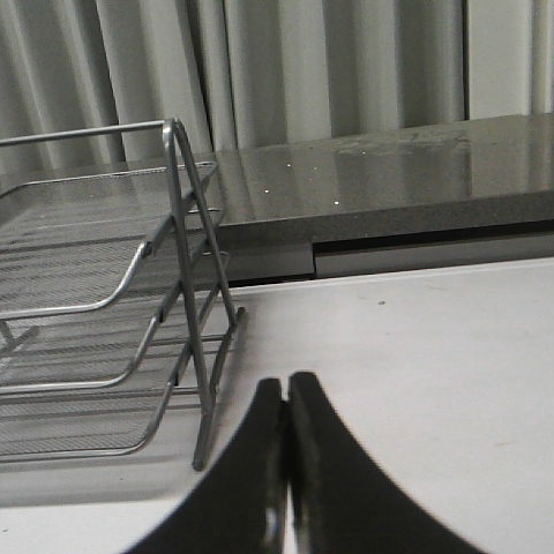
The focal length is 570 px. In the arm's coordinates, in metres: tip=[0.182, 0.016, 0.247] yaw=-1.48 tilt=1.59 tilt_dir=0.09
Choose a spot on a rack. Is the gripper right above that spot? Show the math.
Rack: pixel (68, 293)
Going straight down, the gripper lands: below the image
Error right in the image ≈ -0.177 m
Error up in the image ≈ 0.301 m
Image right, in the arm's axes = (cos(yaw), sin(yaw)) = (cos(-1.48), sin(-1.48)) = (0.091, -0.996)
Image up, in the arm's axes = (-sin(yaw), cos(yaw)) = (0.996, 0.091)
Move = error right * image right + error up * image up = -0.177 * (0.091, -0.996) + 0.301 * (0.996, 0.091) = (0.284, 0.204) m
New position = tip + move = (0.182, 0.016) + (0.284, 0.204) = (0.466, 0.220) m
Length of the move = sqrt(0.284^2 + 0.204^2) = 0.350 m
Lined up (within 0.02 m)? 0.350 >= 0.02, so no
